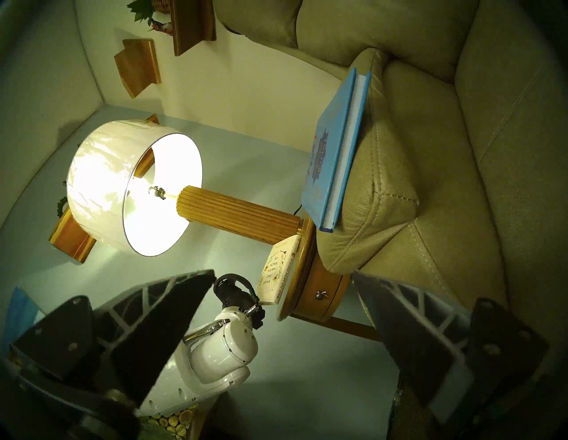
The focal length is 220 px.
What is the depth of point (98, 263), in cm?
93.2
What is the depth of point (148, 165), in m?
1.271
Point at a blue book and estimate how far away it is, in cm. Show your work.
Location: (332, 154)
Edges: (316, 226), (351, 68)
Apparent size = √((351 − 316)² + (226 − 68)²) = 162 px
Physical size ≈ 15.9 cm
Distance = focal length × physical size ÷ apparent size = 220 × 15.9 ÷ 162 = 21.6 cm
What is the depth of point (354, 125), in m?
0.198
